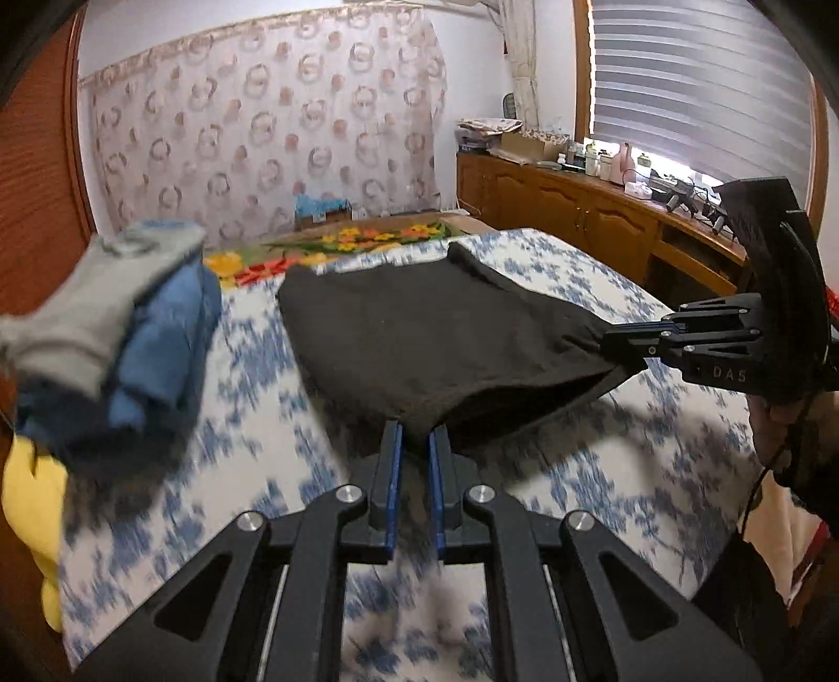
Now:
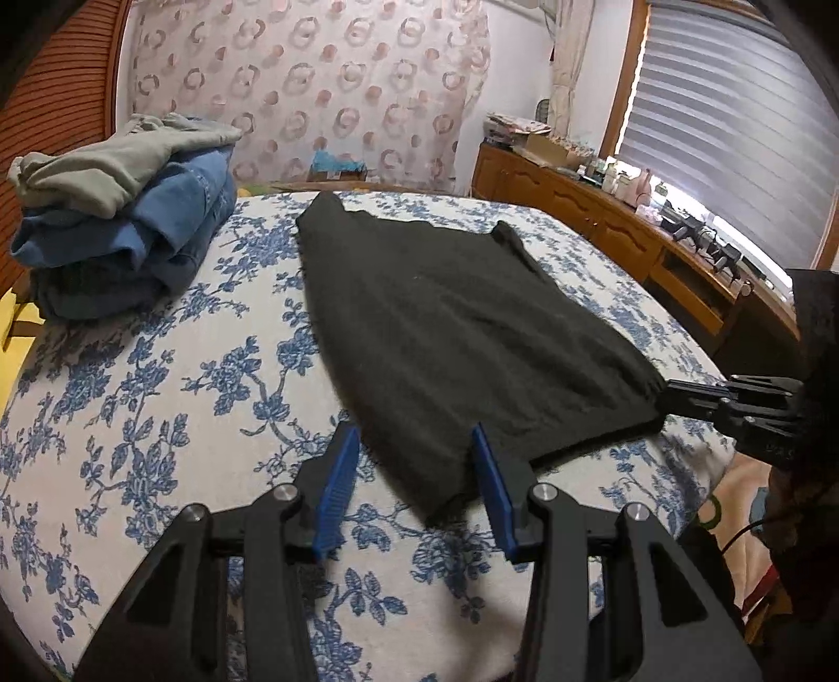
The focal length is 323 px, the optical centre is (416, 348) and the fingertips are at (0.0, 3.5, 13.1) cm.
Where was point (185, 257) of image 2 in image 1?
[184, 397]
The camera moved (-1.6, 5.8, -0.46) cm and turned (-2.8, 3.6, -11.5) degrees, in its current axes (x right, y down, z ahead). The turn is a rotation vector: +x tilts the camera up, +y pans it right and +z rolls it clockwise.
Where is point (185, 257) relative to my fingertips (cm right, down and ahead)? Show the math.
In image 1: (184, 397)
Lens distortion: too large to triangulate
Depth ≈ 18.3 cm
Right of the camera ≈ -16.9 cm
Down from the camera ≈ -6.6 cm
Offset = (right, down, depth) - fingertips = (-16.9, -6.6, 18.3) - (0.0, 3.5, 13.1) = (-16.9, -10.1, 5.2) cm
Is that point where the fingertips would close? no
